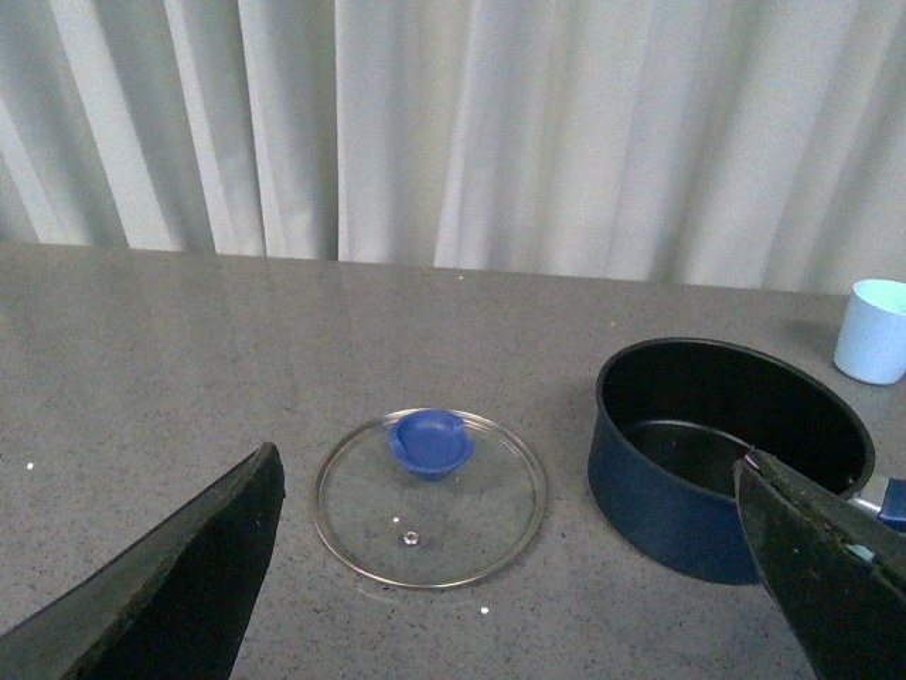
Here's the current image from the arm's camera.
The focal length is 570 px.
Where is the pot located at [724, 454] left-right relative to the gripper fingers, and how far? Give it in cm.
21.0 centimeters to the right
Work out how far left or right the lid is from the claw. Give it in cm.
2.5 centimeters to the left
How far must you still advance to be level with the lid? Give it in cm.
22.6 centimeters
